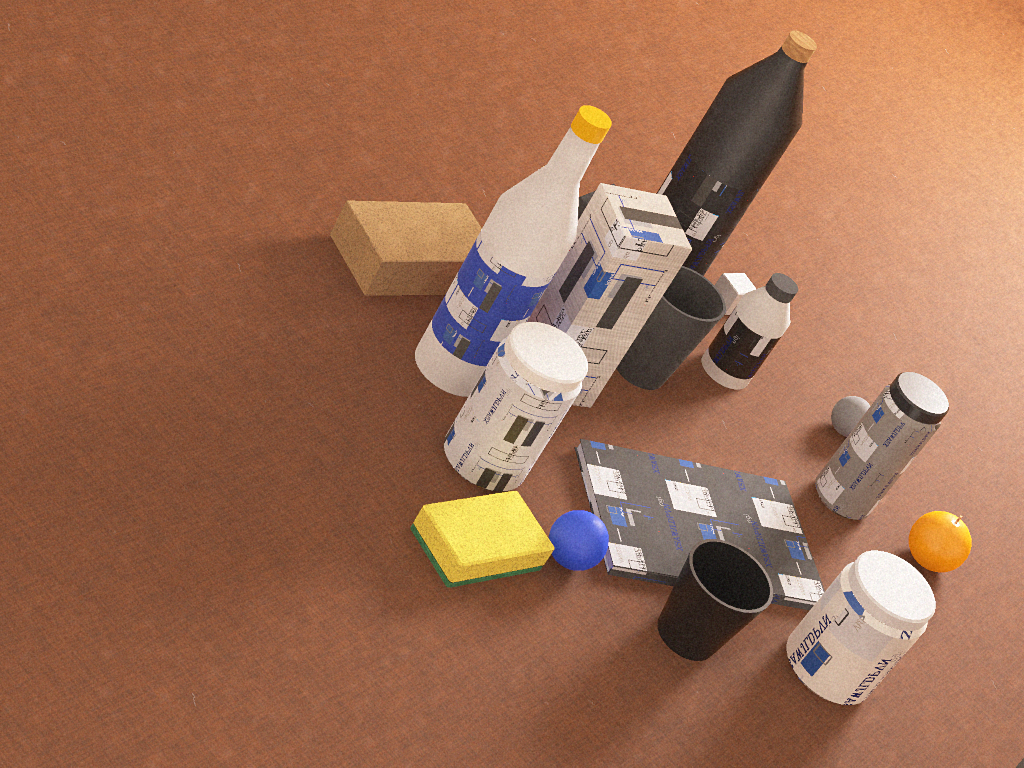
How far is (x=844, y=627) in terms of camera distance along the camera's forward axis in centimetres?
168.1

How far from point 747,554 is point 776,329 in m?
0.341

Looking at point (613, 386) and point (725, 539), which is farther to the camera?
point (613, 386)

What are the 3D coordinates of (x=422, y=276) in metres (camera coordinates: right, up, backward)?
(-0.085, 0.102, -1.876)

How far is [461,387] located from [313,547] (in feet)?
0.897

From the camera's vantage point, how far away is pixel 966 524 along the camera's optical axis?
2018 mm

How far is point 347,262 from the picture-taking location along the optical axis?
1.880 m

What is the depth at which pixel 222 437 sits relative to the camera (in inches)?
64.49

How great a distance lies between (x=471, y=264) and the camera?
68.73 inches

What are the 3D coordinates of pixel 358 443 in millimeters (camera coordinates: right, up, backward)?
(-132, -51, -1706)

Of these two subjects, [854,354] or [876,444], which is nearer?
[876,444]

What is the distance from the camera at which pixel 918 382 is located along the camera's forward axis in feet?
6.145

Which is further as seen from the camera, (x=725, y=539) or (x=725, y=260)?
(x=725, y=260)

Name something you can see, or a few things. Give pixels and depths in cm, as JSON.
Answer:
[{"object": "bottle", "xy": [750, 333], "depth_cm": 196.7}, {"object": "box", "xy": [613, 277], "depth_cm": 176.3}]

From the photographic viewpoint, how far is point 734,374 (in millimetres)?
1998

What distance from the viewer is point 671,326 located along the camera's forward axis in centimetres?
188.3

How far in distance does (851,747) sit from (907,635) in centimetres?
11.1

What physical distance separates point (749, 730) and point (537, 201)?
481mm
